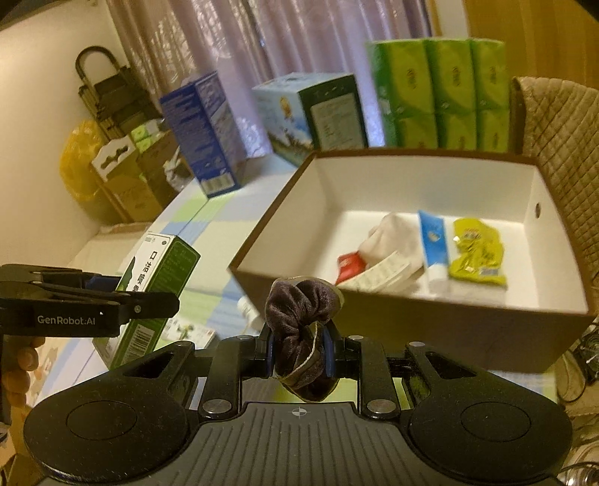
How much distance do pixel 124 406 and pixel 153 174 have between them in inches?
54.21

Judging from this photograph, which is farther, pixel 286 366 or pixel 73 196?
pixel 73 196

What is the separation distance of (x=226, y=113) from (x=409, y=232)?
0.570 meters

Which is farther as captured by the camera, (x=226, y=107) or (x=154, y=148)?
(x=154, y=148)

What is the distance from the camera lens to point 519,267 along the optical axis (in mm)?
292

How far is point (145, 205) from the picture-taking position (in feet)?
4.092

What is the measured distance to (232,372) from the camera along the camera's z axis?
0.073m

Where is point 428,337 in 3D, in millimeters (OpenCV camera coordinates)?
(113, 69, 220)

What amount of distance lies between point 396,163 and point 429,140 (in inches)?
4.80

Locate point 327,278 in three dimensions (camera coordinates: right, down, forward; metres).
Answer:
(0.039, 0.026, 0.383)

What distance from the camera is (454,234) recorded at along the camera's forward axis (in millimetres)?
340

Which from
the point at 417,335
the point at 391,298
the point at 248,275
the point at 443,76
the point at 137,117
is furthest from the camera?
the point at 137,117

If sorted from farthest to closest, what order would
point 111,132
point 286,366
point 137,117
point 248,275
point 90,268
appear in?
point 137,117, point 111,132, point 90,268, point 248,275, point 286,366

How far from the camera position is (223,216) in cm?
58.0

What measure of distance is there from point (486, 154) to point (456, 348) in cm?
25.5

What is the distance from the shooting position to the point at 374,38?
3.241ft

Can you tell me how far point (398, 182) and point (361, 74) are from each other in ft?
3.821

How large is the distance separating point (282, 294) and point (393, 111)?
0.399 metres

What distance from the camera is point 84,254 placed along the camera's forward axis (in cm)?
136.9

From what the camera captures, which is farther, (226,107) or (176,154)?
(176,154)

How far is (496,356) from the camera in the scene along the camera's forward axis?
202 millimetres

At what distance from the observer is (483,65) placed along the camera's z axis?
303 mm

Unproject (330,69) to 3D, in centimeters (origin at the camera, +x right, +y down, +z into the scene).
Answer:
(16.3, -98.5, 120.7)
